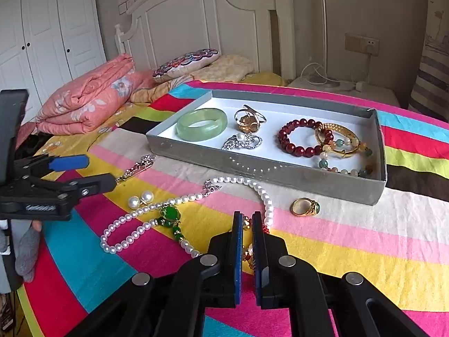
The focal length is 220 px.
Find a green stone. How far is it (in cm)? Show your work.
Pixel: (305, 208)
Edge pixels: (289, 208), (319, 205)
Span in the image = sqrt((319 - 289)**2 + (208 - 205)**2) = 30 px
Physical span ~ 2.7 cm
Distance = focal length * physical span / span in the image = 220 * 2.7 / 30 = 19.8 cm
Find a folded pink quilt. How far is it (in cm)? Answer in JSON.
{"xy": [87, 102], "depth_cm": 81.7}
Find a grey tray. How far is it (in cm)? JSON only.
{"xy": [265, 176], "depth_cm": 21.6}
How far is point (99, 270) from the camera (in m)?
0.148
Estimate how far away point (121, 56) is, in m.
1.035
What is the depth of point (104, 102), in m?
0.888
